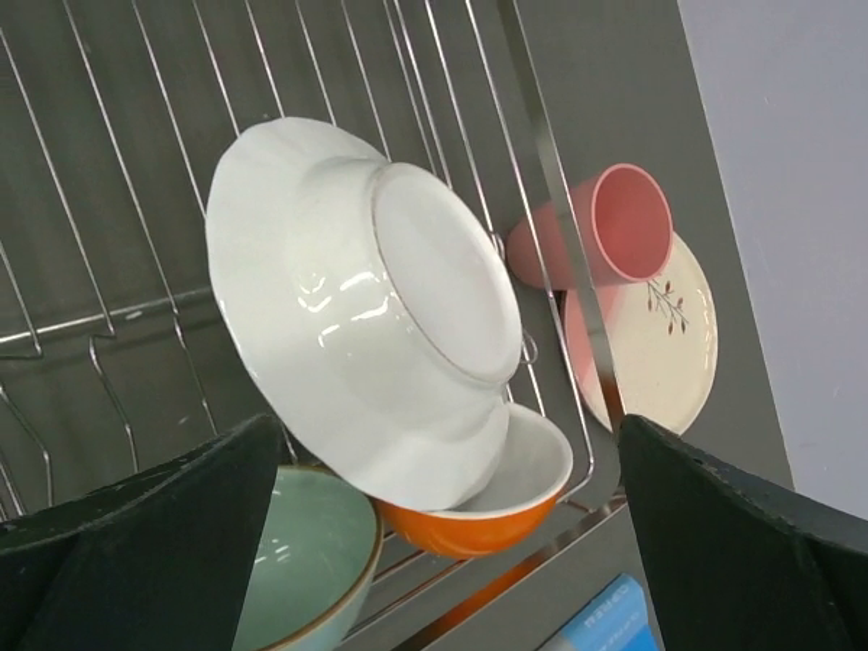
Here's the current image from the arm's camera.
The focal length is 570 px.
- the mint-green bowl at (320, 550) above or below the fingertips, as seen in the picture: below
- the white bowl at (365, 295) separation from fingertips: 0.10 m
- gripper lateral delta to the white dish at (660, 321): 0.19 m right
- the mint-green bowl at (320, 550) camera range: 0.25 m
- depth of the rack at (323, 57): 0.37 m
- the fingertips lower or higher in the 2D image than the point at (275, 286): lower
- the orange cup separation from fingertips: 0.13 m
